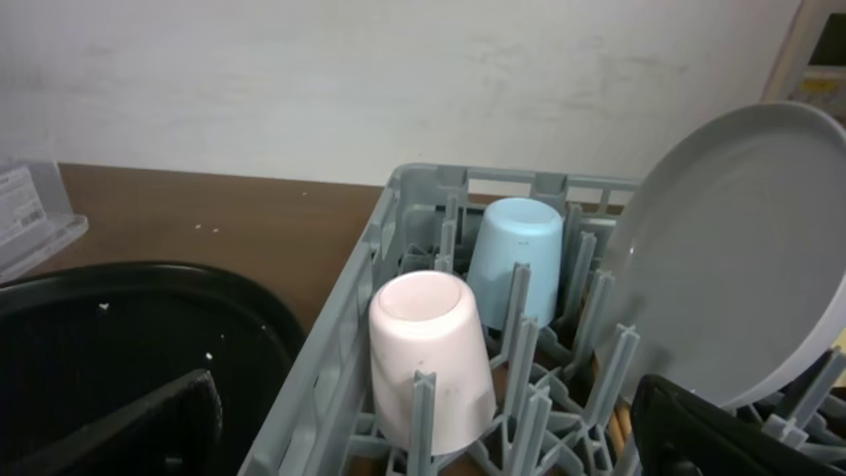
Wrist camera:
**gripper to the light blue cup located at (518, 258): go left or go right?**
right

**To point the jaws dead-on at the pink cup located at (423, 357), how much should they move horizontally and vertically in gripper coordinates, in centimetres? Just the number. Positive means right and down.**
[0.2, 7.2]

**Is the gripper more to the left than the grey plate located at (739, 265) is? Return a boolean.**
true

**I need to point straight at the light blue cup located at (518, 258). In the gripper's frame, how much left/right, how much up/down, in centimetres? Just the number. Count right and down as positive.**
[7.1, 7.2]

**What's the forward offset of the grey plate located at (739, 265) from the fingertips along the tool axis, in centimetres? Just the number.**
14.1

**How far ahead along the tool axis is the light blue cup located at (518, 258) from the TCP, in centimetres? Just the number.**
20.5

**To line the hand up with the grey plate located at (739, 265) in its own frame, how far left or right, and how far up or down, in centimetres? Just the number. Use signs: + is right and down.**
[18.0, 4.3]

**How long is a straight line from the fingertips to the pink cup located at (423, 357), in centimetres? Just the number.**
12.1

